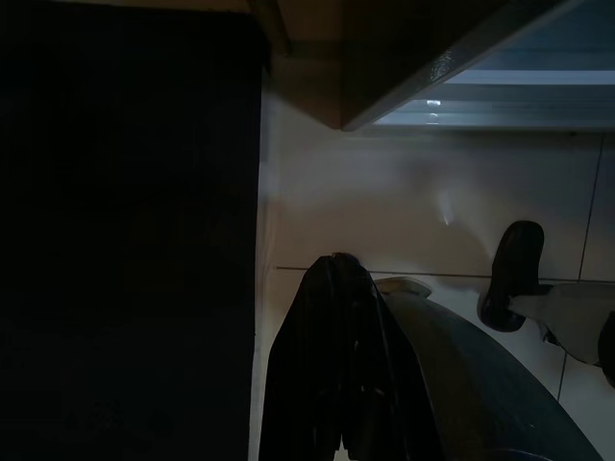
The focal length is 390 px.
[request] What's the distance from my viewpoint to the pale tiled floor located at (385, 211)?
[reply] The z-distance from the camera to the pale tiled floor located at (385, 211) is 65.3 centimeters.
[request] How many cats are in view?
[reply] There are no cats in view.
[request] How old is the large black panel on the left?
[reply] Can't tell its age.
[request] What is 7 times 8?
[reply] 7 times 8 is 56.
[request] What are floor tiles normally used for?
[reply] They cover a floor with a hard surface that is easy to clean.
